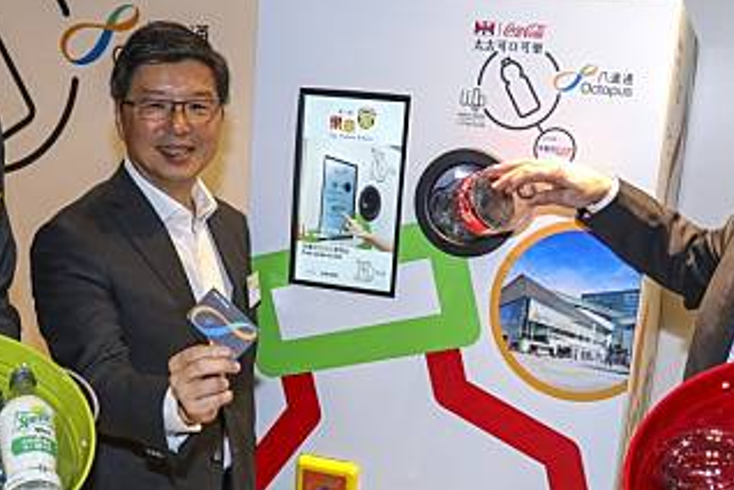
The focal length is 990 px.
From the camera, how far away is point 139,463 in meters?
1.78

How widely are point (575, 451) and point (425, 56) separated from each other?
33.1 inches

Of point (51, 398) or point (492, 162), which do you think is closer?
point (51, 398)

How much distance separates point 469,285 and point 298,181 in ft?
1.38

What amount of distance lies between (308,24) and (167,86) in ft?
1.19

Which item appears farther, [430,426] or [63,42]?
[63,42]

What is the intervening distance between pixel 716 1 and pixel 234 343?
71.2 inches

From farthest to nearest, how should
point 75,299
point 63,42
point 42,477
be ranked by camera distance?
point 63,42 → point 75,299 → point 42,477

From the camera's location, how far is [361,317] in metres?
2.08

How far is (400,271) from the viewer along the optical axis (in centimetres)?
205

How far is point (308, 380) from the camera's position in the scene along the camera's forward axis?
84.2 inches

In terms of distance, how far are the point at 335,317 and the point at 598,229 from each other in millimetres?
587

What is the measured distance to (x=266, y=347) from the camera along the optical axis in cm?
216

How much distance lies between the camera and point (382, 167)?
2.05m

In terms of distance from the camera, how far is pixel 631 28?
1.88m

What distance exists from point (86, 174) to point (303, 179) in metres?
1.70

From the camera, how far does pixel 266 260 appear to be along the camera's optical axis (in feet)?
7.01

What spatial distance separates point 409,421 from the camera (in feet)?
6.80

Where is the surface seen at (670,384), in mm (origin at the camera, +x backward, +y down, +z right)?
(-2854, 406, 878)

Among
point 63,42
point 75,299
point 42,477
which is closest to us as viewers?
point 42,477

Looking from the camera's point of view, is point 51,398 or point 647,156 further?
point 647,156

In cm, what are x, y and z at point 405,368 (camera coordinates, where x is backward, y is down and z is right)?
(-207, 26, 8)

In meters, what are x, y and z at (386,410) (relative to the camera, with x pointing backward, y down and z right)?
(-2.09, 0.35, 0.04)
